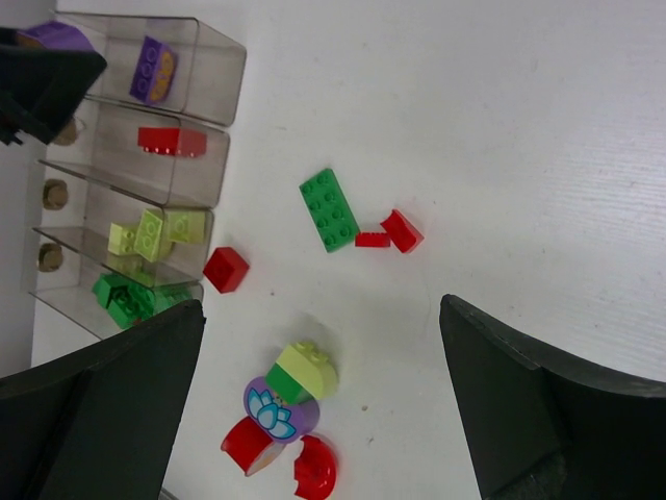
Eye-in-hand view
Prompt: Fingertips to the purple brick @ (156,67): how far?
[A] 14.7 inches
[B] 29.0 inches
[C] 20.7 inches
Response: A

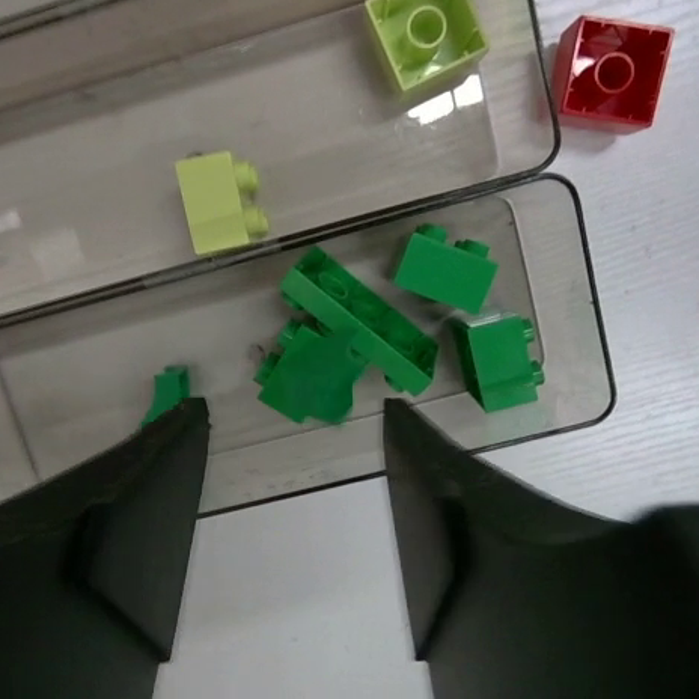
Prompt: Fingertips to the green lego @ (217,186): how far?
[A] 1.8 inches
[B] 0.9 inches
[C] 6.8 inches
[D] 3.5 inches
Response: D

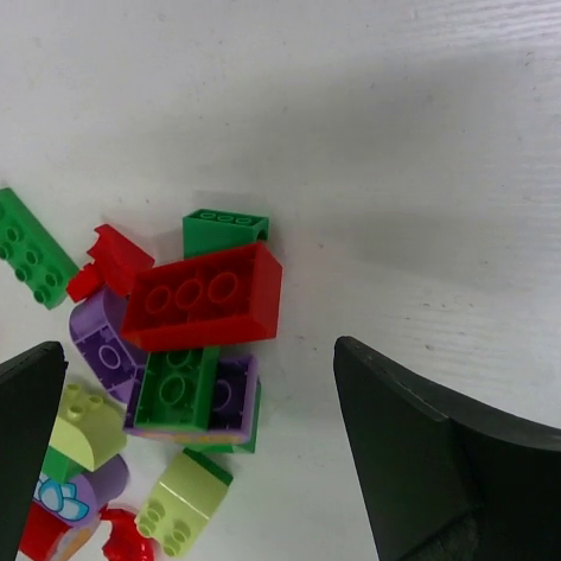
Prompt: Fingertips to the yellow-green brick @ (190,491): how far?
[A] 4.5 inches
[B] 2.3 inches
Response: A

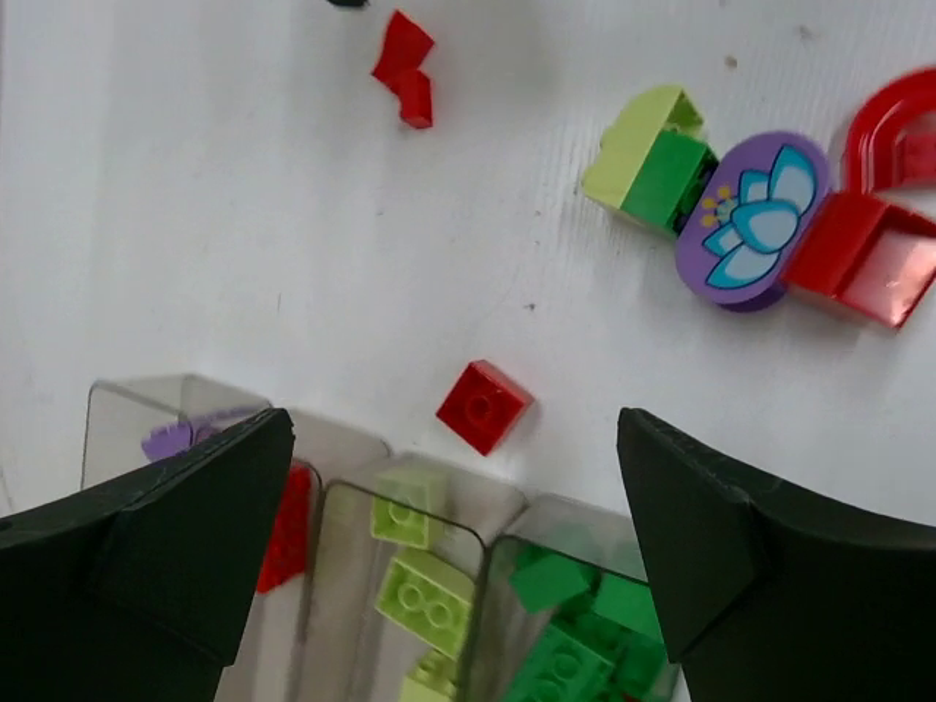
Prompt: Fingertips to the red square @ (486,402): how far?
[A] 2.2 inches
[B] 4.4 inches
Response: B

